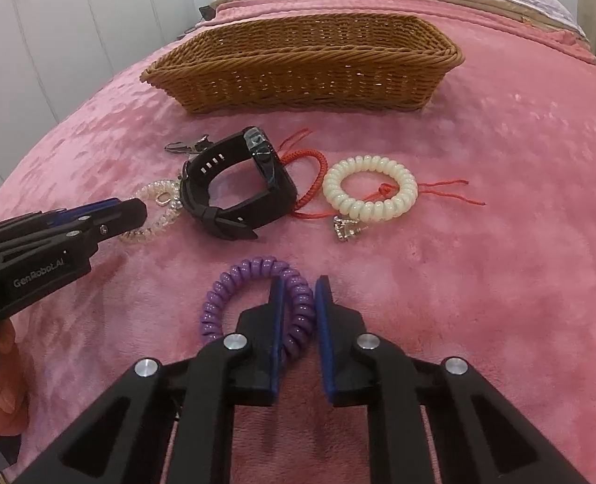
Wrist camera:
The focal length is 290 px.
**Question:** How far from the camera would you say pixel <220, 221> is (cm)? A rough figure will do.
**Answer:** 14cm

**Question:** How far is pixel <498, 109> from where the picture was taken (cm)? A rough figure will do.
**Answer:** 21cm

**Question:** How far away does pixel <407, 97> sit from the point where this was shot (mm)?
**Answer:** 203mm

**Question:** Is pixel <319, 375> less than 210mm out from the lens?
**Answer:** Yes

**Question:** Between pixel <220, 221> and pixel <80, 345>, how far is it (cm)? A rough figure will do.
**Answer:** 11cm

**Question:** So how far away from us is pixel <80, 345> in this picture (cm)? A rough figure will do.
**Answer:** 12cm

